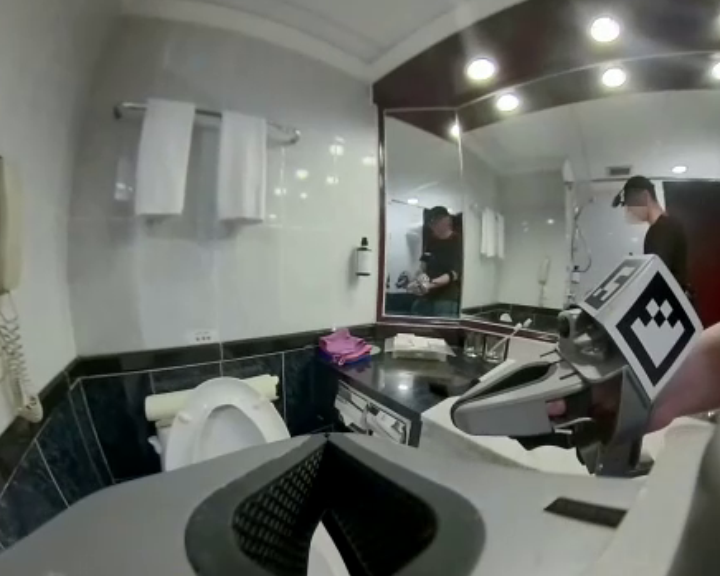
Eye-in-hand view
> How far does point (400, 393) lie from the point of view of this shot?
(A) 115.7 cm
(B) 66.8 cm
(B)
> how far point (445, 327) from point (238, 169)
(A) 177.7 cm
(B) 100.9 cm
(C) 57.4 cm
(D) 32.6 cm
(B)
> Find the real distance, not the image one, between point (341, 291) and point (114, 321).
(A) 81.2 cm
(B) 17.0 cm
(C) 37.2 cm
(A)
> Estimate how far from the lens point (334, 263) is.
(A) 35.8 cm
(B) 100.6 cm
(C) 60.0 cm
(B)
> So which is further, point (114, 321) or point (445, 327)?
(A) point (445, 327)
(B) point (114, 321)
(A)
> Please report the distance between the lens and point (392, 208).
(A) 12.0 cm
(B) 116.0 cm
(C) 25.6 cm
(D) 54.5 cm
(B)
